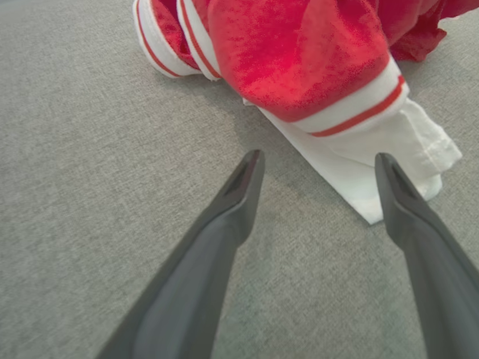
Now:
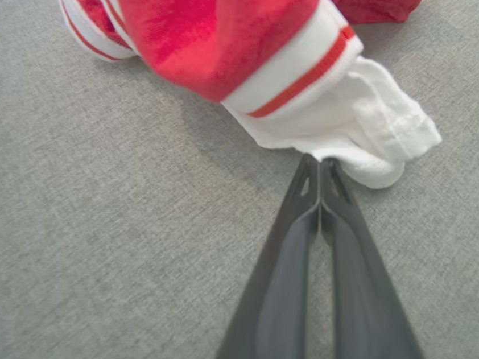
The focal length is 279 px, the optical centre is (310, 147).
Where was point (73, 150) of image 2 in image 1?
[138, 150]
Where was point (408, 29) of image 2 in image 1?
[425, 68]
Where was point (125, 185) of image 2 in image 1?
[185, 183]
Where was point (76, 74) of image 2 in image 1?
[138, 84]
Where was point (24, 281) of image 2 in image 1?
[94, 260]
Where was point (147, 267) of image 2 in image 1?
hidden
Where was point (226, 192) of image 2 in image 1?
[272, 196]
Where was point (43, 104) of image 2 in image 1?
[109, 108]
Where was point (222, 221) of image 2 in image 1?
[269, 220]
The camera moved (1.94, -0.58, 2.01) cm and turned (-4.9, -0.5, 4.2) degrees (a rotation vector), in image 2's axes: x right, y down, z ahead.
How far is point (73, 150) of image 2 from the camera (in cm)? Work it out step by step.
Match in image 1: (138, 150)
Lens distortion: too large to triangulate
Estimated depth ≈ 12.1 cm
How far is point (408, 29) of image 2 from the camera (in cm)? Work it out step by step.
Match in image 1: (425, 68)
Lens distortion: small
Corrected for the turn = (425, 68) rotated by (4.9, 0.5, -4.2) degrees = (424, 32)
Shift in x = 424 - 408 = 16 px
Pixels from centre = 424 - 310 = 114 px
Depth = (focal length * move right - pixels from centre * move ahead) / shift = (279 * 1.94 - 114 * 2.01) / 16 = (541.26 - 229.14) / 16 = 312.12 / 16 = 19.5 cm
